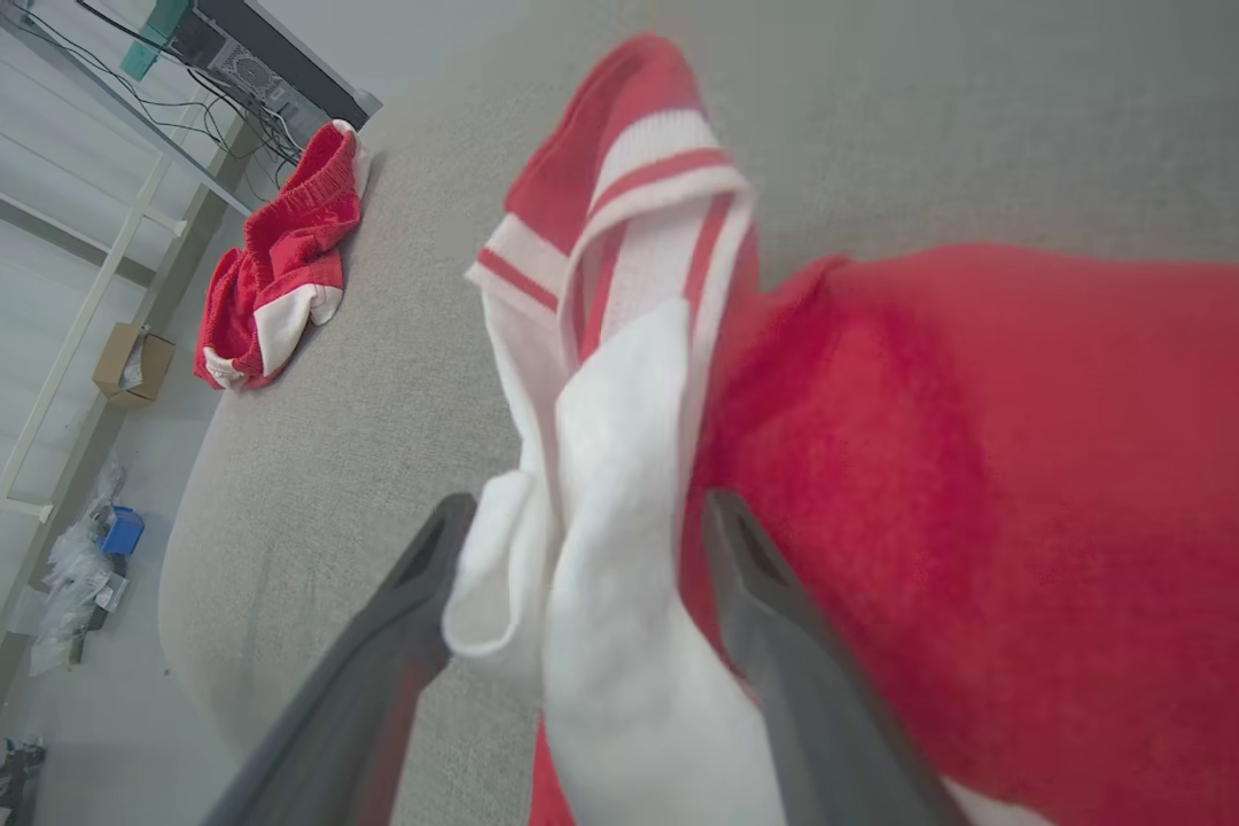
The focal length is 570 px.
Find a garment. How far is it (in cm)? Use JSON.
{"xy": [274, 294], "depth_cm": 31.1}
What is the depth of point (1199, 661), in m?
0.075
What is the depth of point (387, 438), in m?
0.238
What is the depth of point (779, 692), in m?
0.071
